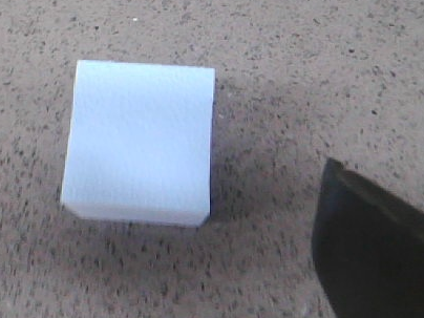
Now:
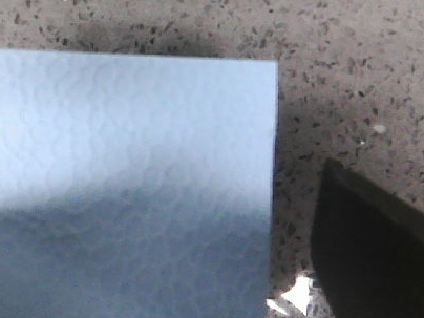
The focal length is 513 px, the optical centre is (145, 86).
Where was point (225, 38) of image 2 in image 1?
hidden
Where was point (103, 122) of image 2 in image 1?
[136, 92]
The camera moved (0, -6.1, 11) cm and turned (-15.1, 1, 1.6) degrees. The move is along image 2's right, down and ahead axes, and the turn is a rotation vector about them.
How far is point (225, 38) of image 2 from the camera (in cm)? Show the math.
Match in image 1: hidden, so can't triangulate
Estimated depth: about 16.3 cm
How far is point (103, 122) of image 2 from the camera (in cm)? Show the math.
Match in image 1: (136, 92)
Lens distortion: small
With the camera's turn undone = (136, 92) rotated by (15.1, -1, -1.6) degrees = (125, -46)
Parallax in y = -46 - 122 = -168 px
Pixels from centre = -46 - 86 = -132 px
Depth = (focal length * move down - pixels from centre * move ahead) / parallax = (513 * (-6.1) - (-132) * 11) / (-168) = (-3129.3 - (-1452)) / (-168) = -1677.3 / (-168) = 10.0 cm
